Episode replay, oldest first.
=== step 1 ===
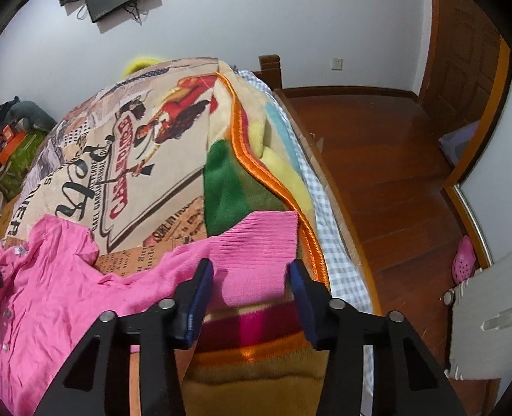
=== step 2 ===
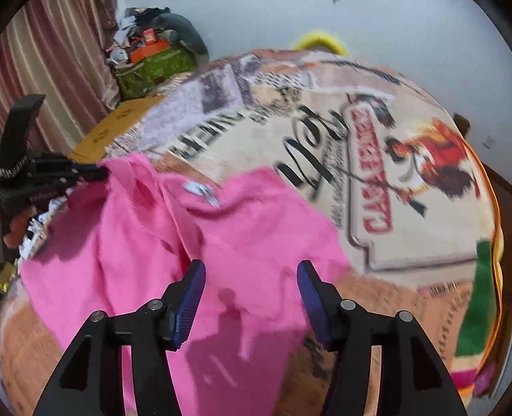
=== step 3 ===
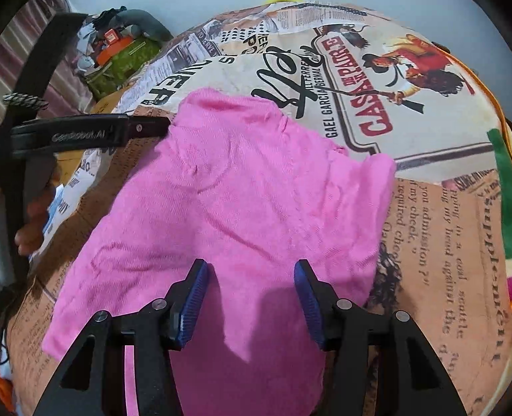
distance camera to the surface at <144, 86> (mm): 426
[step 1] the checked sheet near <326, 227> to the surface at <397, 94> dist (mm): 1877
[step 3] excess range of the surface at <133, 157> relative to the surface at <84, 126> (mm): 116
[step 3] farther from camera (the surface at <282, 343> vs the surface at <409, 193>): surface at <409, 193>
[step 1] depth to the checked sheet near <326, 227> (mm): 263
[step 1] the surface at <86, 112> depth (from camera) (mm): 383
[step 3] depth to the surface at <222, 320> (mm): 98
